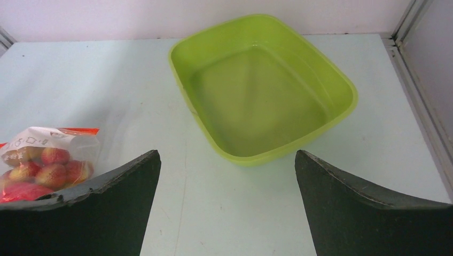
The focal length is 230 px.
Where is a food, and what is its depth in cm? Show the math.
Pixel: (51, 176)
Opposite edges: (50, 165), (50, 188)
Size in the image = 188 - 165 = 23 px
Physical size ~ 3.5 cm
Depth = focal length * physical size / size in the image = 230 * 3.5 / 23 = 35.0 cm
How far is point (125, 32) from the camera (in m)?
0.67
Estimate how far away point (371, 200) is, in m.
0.07
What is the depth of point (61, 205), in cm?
6.3
